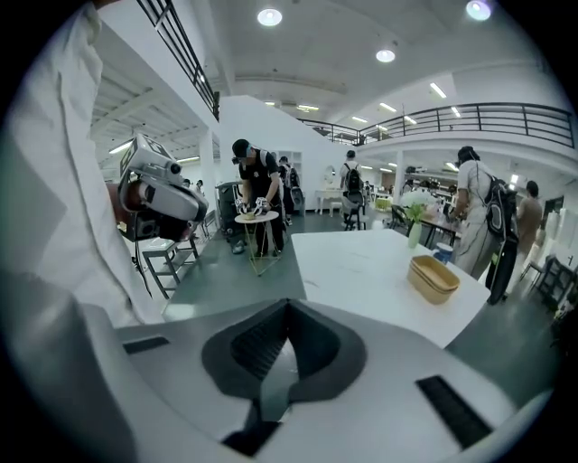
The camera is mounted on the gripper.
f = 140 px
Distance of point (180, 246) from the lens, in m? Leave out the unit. 2.00
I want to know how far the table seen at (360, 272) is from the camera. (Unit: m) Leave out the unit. 0.43
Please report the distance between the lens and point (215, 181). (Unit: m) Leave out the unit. 2.76
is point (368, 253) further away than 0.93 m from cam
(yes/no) No.
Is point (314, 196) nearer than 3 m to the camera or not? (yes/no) No.
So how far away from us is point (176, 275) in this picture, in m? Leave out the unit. 1.32
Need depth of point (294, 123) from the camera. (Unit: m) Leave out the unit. 3.42
